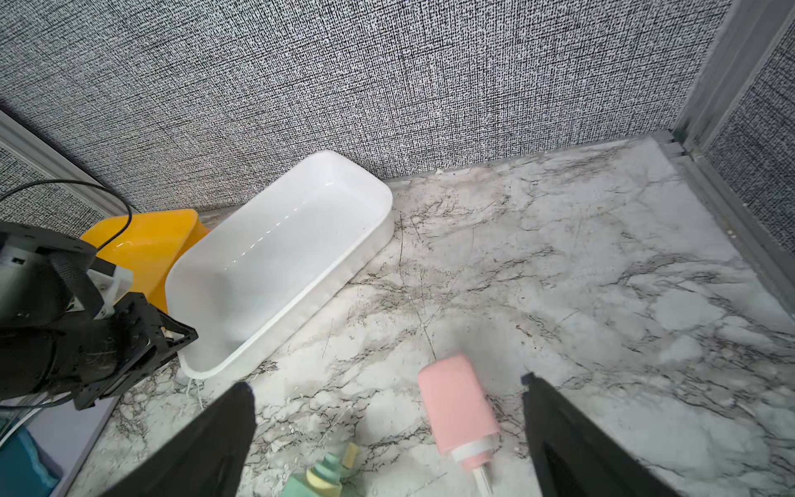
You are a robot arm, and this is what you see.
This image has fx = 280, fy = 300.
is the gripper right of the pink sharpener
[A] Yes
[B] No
B
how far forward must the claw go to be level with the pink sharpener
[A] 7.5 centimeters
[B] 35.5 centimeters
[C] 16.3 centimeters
A
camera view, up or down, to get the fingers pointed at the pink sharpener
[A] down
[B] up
A
